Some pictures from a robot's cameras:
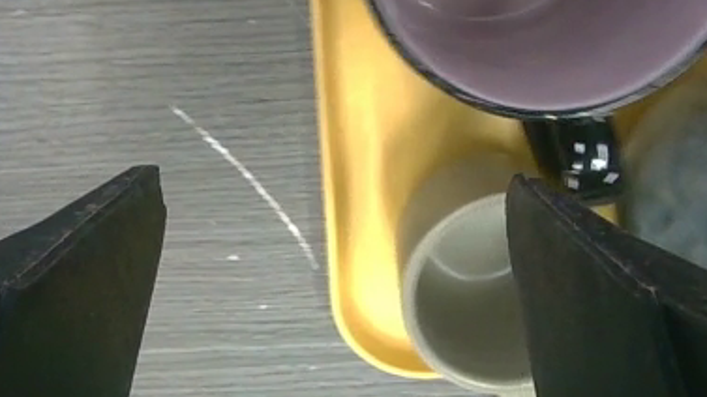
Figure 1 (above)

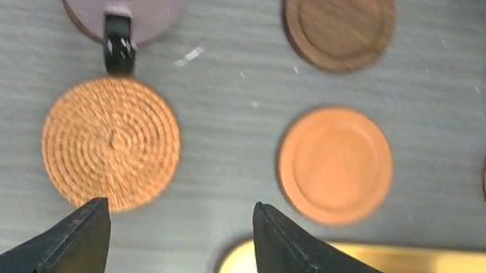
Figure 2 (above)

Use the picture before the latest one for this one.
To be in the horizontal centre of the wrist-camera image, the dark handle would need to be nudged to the left.
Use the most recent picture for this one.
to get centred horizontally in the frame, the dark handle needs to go right.
